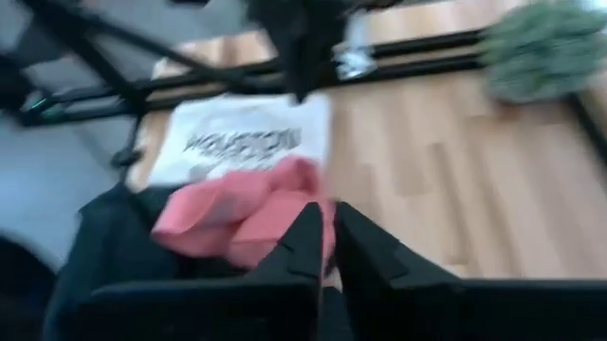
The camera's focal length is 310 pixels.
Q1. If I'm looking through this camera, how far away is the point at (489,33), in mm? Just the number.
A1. 436

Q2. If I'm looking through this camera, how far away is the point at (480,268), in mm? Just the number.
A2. 385

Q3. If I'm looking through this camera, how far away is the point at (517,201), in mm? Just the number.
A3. 414

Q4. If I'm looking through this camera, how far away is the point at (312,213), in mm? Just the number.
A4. 94

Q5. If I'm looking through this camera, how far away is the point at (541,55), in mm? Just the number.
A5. 392

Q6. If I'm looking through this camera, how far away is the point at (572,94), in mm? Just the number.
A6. 464

